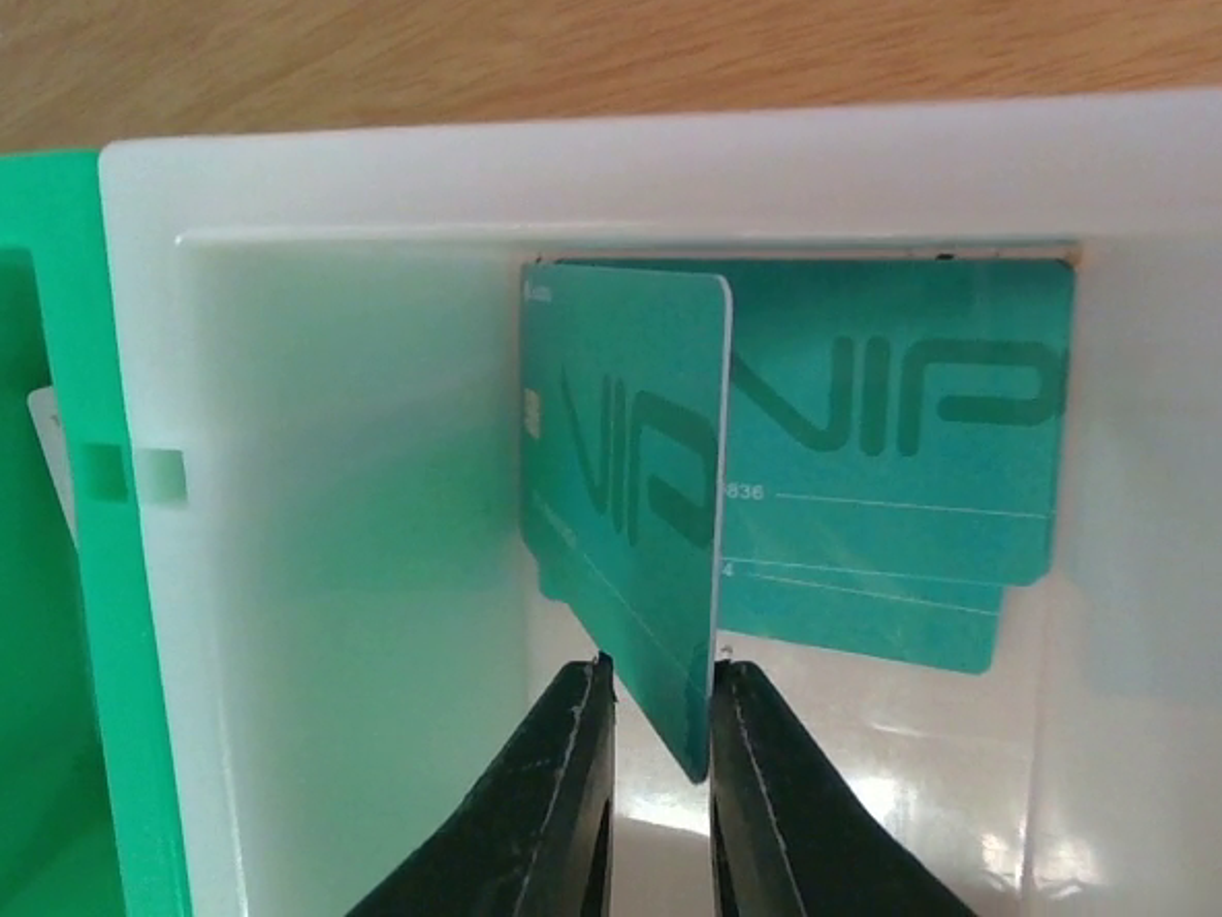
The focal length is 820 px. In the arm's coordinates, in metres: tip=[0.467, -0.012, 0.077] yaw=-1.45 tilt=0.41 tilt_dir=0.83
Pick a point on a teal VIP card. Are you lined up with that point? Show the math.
Teal VIP card: pixel (622, 348)
Where the gripper would land: (674, 678)
Gap right in the image ≈ -0.012 m
Gap up in the image ≈ 0.040 m
Image right, in the arm's axes = (cos(yaw), sin(yaw)) = (cos(-1.45), sin(-1.45)) = (0.121, -0.993)
Image up, in the arm's axes = (-sin(yaw), cos(yaw)) = (0.993, 0.121)
Move = gap right × image right + gap up × image up = -0.012 × (0.121, -0.993) + 0.040 × (0.993, 0.121) = (0.038, 0.017) m
New position = tip + move = (0.467, -0.012) + (0.038, 0.017) = (0.505, 0.005) m
Distance to move = √(0.038² + 0.017²) = 0.042 m
Lined up (within 0.02 m)? 0.042 ≥ 0.02, so no
